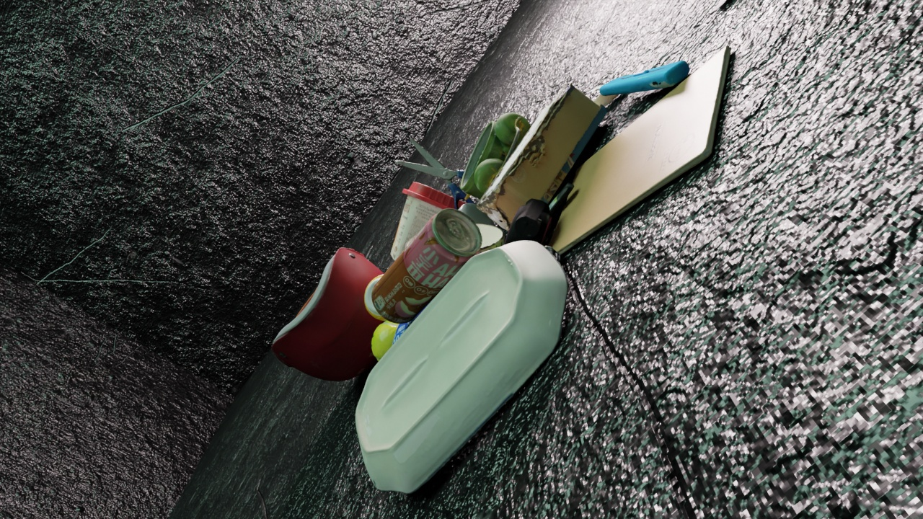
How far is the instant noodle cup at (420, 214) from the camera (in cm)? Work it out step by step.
Edge pixels: (390, 255), (453, 199)
Physical span ~ 13.2 cm
Span in the image = sqrt((453 - 390)**2 + (255 - 199)**2) = 84 px
Focal length ~ 660 px
Distance = focal length * physical span / span in the image = 660 * 13.2 / 84 = 103.7 cm
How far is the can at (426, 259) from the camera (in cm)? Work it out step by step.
Edge pixels: (471, 219), (378, 313)
Physical span ~ 13.7 cm
Span in the image = sqrt((471 - 378)**2 + (313 - 219)**2) = 132 px
Distance = focal length * physical span / span in the image = 660 * 13.7 / 132 = 68.5 cm
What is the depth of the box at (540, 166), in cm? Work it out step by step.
Edge pixels: (589, 98), (497, 224)
Physical span ~ 17.8 cm
Span in the image = sqrt((589 - 497)**2 + (224 - 98)**2) = 156 px
Distance = focal length * physical span / span in the image = 660 * 17.8 / 156 = 75.3 cm
